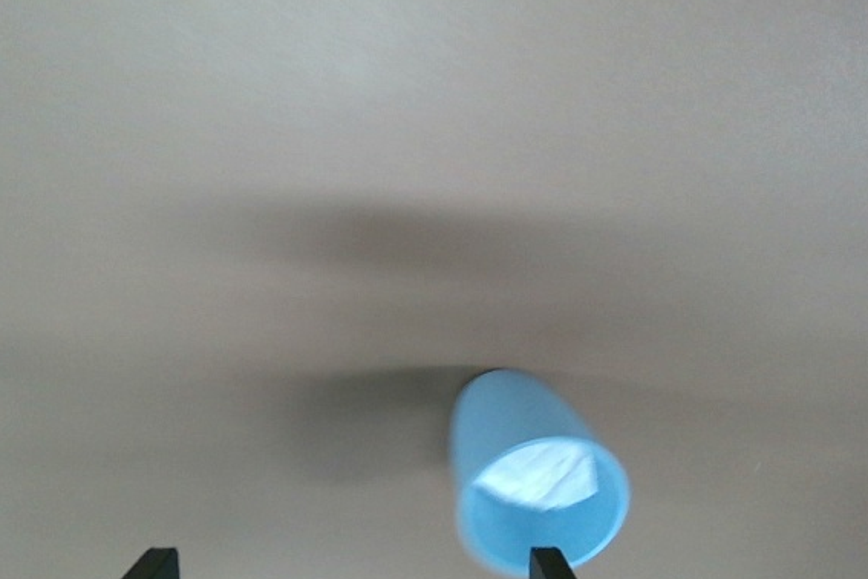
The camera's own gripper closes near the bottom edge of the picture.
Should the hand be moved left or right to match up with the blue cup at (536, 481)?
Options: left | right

right

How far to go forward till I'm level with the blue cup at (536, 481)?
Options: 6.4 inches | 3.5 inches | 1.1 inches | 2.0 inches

6.4 inches

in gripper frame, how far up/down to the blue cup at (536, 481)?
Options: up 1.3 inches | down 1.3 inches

down 1.3 inches

